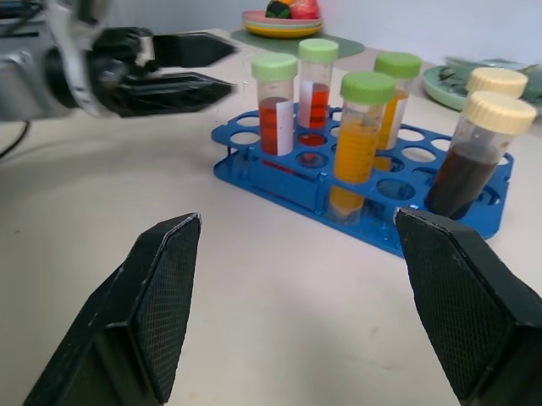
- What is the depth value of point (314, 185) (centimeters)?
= 26.7
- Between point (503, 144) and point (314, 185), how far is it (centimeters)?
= 12.6
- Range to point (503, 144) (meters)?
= 0.185
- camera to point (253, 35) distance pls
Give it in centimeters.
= 81.8
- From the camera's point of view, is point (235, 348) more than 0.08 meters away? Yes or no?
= Yes
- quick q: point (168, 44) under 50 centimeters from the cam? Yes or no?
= Yes
